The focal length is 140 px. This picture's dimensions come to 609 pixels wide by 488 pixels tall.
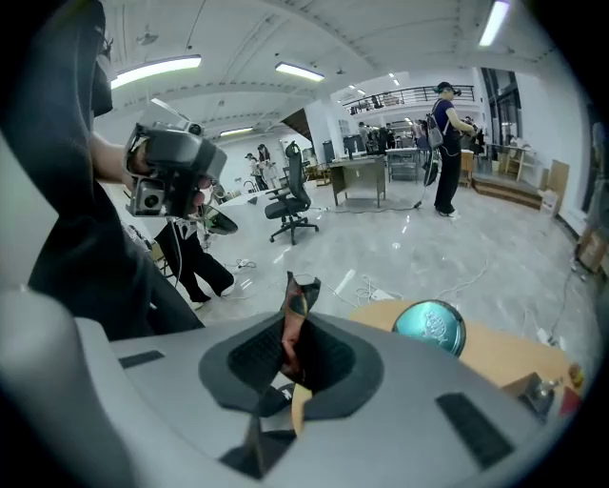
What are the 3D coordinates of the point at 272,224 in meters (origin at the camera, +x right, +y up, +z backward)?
(-0.479, 0.358, -2.593)

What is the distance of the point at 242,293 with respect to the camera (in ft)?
4.325

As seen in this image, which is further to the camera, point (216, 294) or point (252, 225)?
point (252, 225)

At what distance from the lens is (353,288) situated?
1070mm

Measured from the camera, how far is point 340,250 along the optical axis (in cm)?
150.1

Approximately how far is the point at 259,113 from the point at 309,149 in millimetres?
2141

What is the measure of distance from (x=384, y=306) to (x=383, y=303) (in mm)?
10

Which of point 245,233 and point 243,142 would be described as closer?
point 245,233

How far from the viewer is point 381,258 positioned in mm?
1230

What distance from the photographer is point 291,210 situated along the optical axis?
1696mm

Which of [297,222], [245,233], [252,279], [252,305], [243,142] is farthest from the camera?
[243,142]

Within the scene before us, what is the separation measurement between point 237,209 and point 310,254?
1554mm

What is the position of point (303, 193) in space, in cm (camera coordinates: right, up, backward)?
(5.2, 61.5, -171.2)

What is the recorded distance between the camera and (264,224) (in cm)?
249.7

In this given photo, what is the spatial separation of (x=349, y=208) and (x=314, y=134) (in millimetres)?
3343

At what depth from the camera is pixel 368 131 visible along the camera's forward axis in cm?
343.0

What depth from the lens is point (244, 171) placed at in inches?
186.86

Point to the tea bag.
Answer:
(299, 294)
